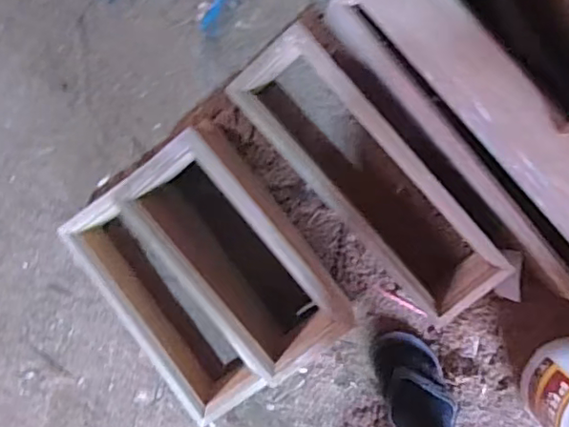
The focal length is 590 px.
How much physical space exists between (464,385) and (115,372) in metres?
0.624

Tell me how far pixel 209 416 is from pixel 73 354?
28.6 centimetres

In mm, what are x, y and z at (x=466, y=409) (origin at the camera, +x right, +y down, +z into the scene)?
(325, 351, 1050)

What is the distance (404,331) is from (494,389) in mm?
192

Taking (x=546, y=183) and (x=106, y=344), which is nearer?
(x=546, y=183)

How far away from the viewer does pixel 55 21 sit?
0.979 meters

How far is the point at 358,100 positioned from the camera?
88.8 centimetres

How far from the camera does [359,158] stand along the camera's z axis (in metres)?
0.983

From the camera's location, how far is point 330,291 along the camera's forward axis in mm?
803

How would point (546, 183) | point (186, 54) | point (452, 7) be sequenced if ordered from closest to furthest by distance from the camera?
point (452, 7), point (546, 183), point (186, 54)

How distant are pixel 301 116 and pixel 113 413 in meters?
0.630

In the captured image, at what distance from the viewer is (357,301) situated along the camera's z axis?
3.398 feet

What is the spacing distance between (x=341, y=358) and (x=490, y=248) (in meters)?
0.343

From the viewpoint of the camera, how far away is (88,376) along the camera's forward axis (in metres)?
1.063

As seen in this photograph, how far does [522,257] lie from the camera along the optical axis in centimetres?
96.5

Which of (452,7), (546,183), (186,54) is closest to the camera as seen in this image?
(452,7)

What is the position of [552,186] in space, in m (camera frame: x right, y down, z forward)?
(0.355, -0.036, 0.778)

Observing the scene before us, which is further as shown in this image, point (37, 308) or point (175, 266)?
point (37, 308)

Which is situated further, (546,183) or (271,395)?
(271,395)

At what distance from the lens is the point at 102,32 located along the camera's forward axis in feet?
3.218

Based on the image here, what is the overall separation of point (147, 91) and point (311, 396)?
0.611m

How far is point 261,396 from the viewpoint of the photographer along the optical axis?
1064 mm

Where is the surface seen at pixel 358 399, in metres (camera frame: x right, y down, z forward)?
(0.134, 0.337, 1.062)
